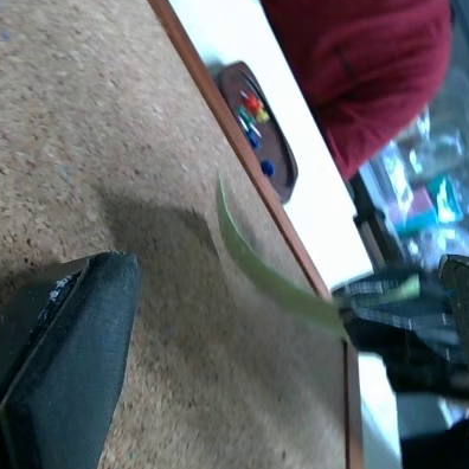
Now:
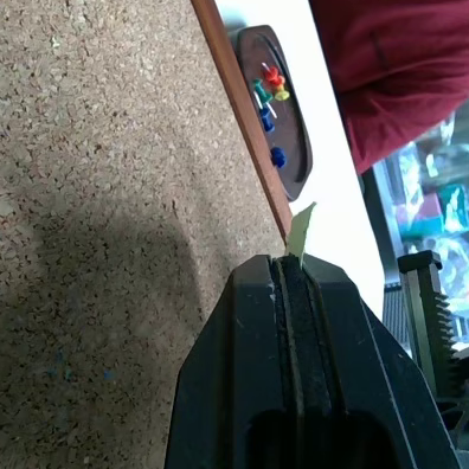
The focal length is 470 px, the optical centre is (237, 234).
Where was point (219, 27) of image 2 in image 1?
[203, 70]
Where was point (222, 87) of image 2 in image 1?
[213, 117]
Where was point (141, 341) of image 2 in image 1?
[188, 307]
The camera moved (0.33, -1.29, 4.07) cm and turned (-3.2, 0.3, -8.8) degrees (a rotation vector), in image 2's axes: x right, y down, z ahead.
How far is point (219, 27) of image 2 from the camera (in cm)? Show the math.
Same point in image 1: (203, 70)
Lens distortion: small
With the camera's turn undone = (203, 70) rotated by (3.2, -0.3, 8.8) degrees = (228, 36)
Disparity in x = 228 - 219 = 9 px, too small to triangulate
Depth by eye ≈ 19.2 cm
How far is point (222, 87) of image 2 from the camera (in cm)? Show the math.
Same point in image 1: (213, 117)
Lens distortion: small
With the camera's turn undone = (213, 117) rotated by (3.2, -0.3, 8.8) degrees = (231, 86)
Disparity in x = 231 - 222 = 9 px, too small to triangulate
Depth by eye ≈ 18.5 cm
